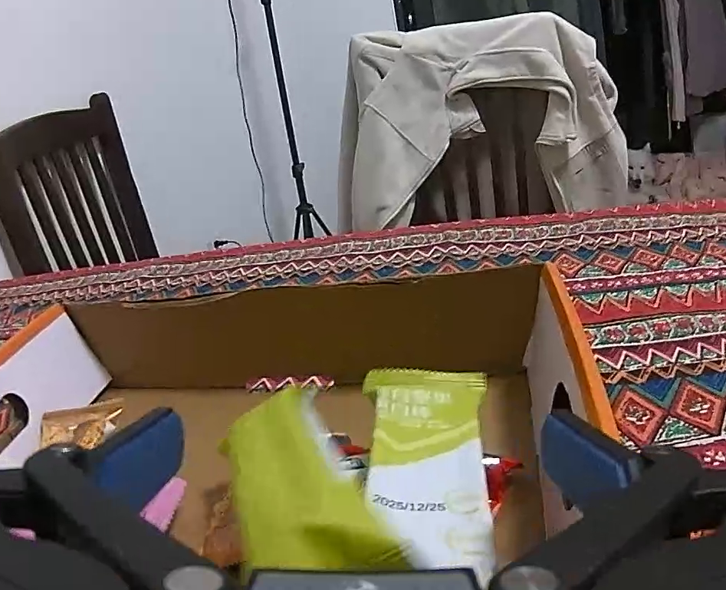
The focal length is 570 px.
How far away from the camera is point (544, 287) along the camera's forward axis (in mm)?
294

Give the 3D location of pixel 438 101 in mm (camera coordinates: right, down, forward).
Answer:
(146, -372, 1052)

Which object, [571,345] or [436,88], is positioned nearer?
[571,345]

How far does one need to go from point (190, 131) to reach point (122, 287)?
38.20 inches

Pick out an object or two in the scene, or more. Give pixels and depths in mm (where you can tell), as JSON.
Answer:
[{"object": "beige jacket", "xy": [408, 113], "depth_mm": 1060}, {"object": "green snack pack", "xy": [298, 482]}, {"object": "green-and-white pack", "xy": [428, 463], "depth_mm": 200}]

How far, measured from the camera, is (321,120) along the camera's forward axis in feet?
5.78

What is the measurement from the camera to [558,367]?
25.0 cm

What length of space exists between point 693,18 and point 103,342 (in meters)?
3.28

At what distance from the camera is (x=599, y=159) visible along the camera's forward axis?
102.6cm

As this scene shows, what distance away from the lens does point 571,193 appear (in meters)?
1.06

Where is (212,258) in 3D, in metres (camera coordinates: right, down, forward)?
(-0.168, -0.040, 0.622)

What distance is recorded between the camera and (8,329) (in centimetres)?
53.7

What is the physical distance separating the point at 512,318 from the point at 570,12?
1.79 meters

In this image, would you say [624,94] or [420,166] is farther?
[624,94]

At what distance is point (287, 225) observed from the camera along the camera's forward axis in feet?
6.16

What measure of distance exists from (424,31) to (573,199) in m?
0.44

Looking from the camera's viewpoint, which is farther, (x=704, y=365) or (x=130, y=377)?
(x=130, y=377)

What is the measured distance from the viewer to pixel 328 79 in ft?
5.64
